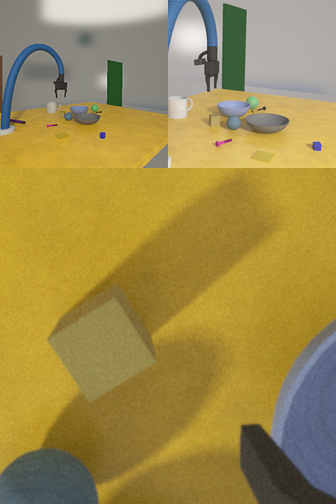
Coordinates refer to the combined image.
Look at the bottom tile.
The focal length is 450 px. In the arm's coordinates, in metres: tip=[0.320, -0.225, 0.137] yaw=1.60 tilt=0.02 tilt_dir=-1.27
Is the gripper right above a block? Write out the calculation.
Block: at (102, 342)
Where the gripper would land: (89, 330)
Error right in the picture ≈ 0.006 m
Error up in the picture ≈ -0.006 m
Picture right, in the arm's axes = (cos(yaw), sin(yaw)) = (cos(1.60), sin(1.60)) = (-0.029, 1.000)
Picture up, in the arm's axes = (-sin(yaw), cos(yaw)) = (-1.000, -0.029)
Move = error right · picture right + error up · picture up = 0.006 · (-0.029, 1.000) + (-0.006) · (-1.000, -0.029) = (0.006, 0.006) m
Target = tip + move = (0.320, -0.225) + (0.006, 0.006) = (0.326, -0.219) m
Distance to move = √(0.006² + 0.006²) = 0.008 m
Lined up (within 0.02 m)? 0.008 < 0.02, so yes
